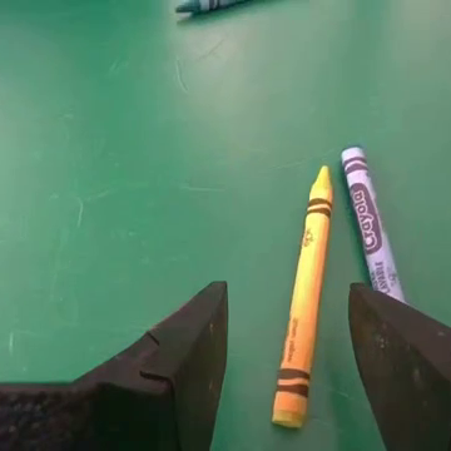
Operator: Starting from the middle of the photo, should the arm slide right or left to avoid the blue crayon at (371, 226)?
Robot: Left.
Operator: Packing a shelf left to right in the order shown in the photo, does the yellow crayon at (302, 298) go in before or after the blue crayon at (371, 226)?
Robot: Before.
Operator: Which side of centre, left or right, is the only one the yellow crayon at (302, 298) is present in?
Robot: Right.
